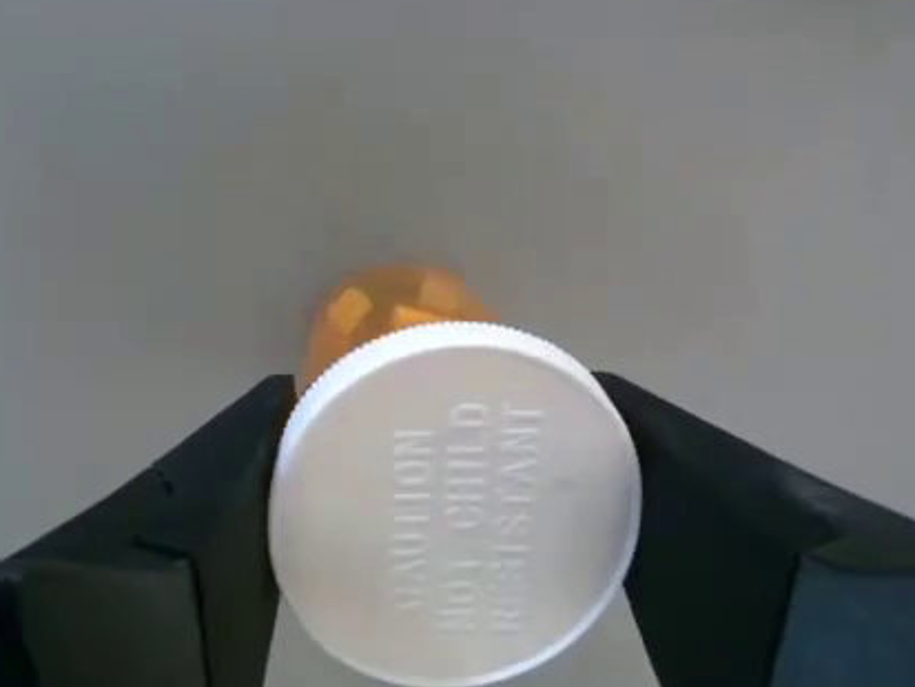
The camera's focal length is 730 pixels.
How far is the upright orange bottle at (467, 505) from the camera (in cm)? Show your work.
Actual size ≈ 4.1 cm
Endpoints: (269, 505), (639, 505)
Size in the image = 639 − 269 = 370 px
Distance from the camera = focal length × actual size ÷ size in the image = 730 × 4.1 ÷ 370 = 8.1 cm
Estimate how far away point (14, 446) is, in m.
0.152
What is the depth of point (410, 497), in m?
0.079
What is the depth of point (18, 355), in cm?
14.8
